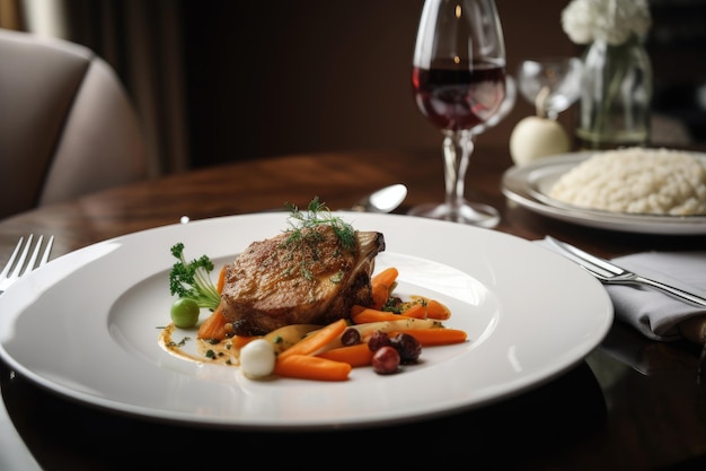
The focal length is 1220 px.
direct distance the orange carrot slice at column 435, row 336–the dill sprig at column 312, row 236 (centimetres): 11
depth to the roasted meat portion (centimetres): 69
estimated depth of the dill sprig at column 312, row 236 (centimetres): 72
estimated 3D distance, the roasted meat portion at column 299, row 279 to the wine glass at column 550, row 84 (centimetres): 63
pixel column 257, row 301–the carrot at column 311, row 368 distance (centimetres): 8
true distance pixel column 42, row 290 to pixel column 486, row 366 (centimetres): 25
